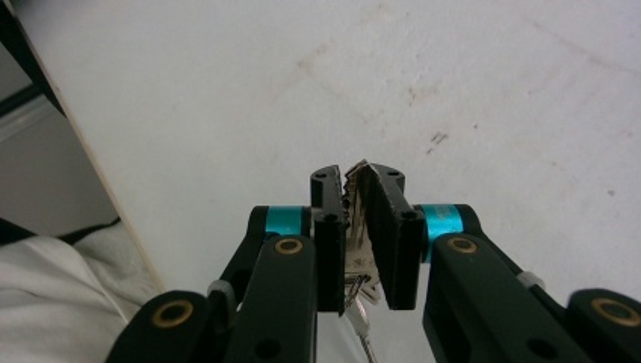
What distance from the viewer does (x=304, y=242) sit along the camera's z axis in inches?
2.78

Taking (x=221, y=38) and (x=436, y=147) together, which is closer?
(x=436, y=147)

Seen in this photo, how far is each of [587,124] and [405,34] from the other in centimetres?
11.5

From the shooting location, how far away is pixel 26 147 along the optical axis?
3.107ft

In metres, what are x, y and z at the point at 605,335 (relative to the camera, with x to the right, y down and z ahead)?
(0.042, 0.023, 0.049)

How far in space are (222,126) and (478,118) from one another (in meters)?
0.150

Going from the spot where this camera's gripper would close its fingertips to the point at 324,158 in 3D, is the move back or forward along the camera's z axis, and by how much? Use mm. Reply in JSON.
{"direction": "forward", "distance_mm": 74}

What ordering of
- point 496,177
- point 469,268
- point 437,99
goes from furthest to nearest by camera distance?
point 437,99 > point 496,177 > point 469,268

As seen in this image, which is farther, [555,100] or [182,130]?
[182,130]

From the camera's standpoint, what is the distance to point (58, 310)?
219 millimetres

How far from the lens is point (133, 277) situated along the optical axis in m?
0.249

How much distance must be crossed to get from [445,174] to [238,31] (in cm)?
17.4

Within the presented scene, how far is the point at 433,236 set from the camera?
78mm

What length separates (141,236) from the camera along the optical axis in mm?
185

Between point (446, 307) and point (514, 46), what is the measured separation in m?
0.193

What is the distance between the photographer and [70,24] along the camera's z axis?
0.869 ft

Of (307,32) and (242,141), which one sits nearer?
(242,141)

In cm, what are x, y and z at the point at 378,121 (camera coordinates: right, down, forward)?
(3.4, -3.4, 19.0)

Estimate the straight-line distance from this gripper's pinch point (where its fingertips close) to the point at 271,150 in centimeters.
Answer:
9.3

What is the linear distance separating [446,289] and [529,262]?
11.5 centimetres

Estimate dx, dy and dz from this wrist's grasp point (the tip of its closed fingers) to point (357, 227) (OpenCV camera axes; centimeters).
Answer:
(0.4, 0.9, 0.0)

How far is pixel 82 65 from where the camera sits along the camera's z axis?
0.244m

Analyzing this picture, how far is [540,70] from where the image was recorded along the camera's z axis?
188mm

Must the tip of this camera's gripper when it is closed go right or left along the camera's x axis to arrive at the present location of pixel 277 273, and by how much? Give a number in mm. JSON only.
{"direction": "left", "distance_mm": 17}

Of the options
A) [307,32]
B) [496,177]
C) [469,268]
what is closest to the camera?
[469,268]

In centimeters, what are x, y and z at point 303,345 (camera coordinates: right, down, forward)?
(-0.2, 2.3, 4.6)

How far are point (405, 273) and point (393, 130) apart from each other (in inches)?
4.73
